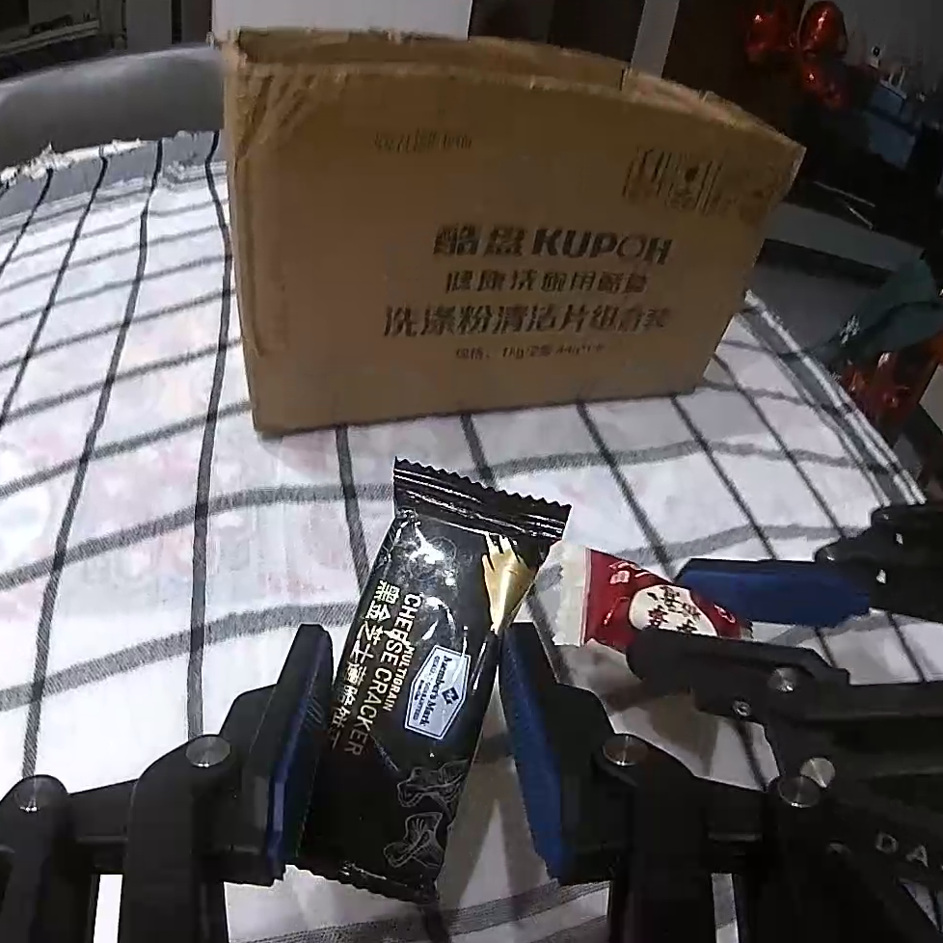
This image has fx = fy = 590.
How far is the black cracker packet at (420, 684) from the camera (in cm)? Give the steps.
True size ≈ 3.1 cm
Endpoints: (340, 661), (488, 704)
Size in pixels = √((488 − 340)² + (704 − 661)²) = 154 px
Depth = focal length × true size / size in pixels = 590 × 3.1 / 154 = 11.9 cm
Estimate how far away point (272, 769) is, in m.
0.076
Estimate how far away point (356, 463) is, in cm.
24.4
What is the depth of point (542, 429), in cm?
26.9
